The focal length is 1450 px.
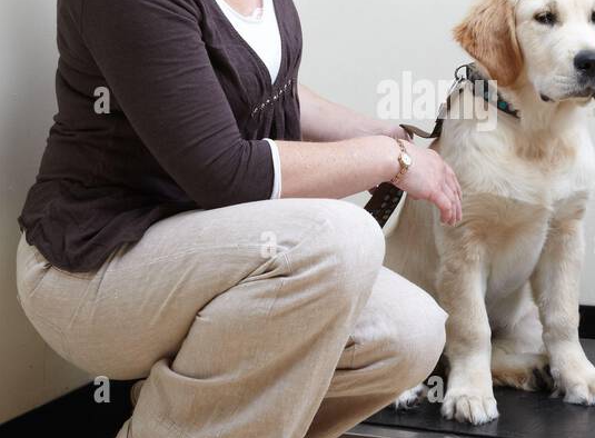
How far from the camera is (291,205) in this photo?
201cm

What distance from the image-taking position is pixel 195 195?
6.60ft

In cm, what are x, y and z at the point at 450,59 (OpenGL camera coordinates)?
(33, 34, -305)

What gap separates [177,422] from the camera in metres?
2.10

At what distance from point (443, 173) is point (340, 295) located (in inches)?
12.8

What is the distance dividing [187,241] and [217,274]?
62 mm

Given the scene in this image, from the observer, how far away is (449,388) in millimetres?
2453

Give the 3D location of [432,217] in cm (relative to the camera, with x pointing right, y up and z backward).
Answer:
(23, 0, -248)

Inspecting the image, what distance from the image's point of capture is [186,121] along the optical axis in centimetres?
195

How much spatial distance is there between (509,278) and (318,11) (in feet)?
3.09

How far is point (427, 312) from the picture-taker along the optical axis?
2.16m

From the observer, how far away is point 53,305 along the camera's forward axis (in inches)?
83.7

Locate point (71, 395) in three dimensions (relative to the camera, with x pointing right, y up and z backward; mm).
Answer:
(-383, -300, -2543)

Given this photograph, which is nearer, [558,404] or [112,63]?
[112,63]

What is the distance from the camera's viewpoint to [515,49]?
2.31m

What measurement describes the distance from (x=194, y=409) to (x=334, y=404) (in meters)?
0.24

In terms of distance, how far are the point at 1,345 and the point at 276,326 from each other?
22.7 inches

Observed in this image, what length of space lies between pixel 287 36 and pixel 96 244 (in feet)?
1.47

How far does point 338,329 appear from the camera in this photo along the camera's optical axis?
2.00 m
